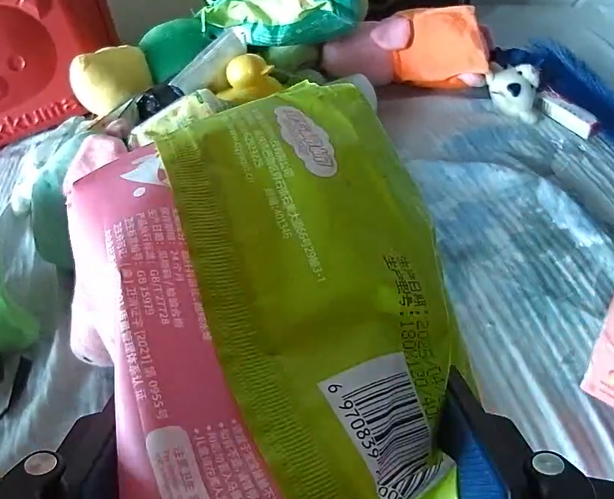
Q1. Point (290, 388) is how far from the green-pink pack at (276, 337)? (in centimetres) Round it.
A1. 1 centimetre

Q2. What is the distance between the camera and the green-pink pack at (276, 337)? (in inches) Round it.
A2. 4 inches

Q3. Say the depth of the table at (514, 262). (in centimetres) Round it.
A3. 30 centimetres

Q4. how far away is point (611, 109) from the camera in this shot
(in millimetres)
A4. 377 millimetres

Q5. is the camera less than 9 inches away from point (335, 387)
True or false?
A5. true

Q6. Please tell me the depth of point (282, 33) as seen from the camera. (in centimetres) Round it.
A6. 38 centimetres

